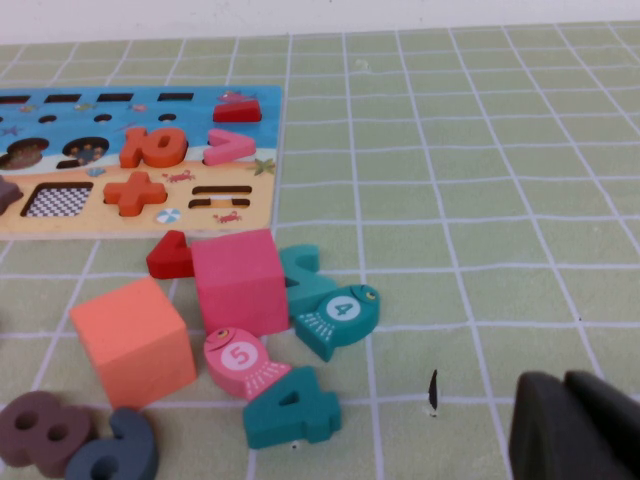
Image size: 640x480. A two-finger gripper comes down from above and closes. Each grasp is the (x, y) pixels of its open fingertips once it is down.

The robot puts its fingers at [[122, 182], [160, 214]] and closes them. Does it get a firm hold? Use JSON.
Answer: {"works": true}

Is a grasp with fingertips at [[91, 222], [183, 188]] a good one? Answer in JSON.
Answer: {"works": true}

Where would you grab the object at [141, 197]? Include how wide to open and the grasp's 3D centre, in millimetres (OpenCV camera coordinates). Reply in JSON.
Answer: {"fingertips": [[95, 218], [171, 183]], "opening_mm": 52, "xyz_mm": [-106, -28, 365]}

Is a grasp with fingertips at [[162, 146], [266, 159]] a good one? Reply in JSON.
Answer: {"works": false, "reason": "slips"}

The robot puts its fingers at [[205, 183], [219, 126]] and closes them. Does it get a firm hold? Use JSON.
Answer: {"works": true}

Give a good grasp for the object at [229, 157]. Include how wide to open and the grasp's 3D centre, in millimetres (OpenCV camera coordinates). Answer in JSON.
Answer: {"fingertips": [[198, 132], [257, 169]], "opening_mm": 66, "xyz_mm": [-58, -66, 410]}

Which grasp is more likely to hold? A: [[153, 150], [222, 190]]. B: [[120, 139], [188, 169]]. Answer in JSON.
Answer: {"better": "B", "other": "finger_hits_object"}

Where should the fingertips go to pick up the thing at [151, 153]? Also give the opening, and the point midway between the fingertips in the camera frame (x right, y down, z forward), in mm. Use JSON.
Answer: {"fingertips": [[109, 153], [202, 154]], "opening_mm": 62, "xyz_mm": [-104, -62, 405]}

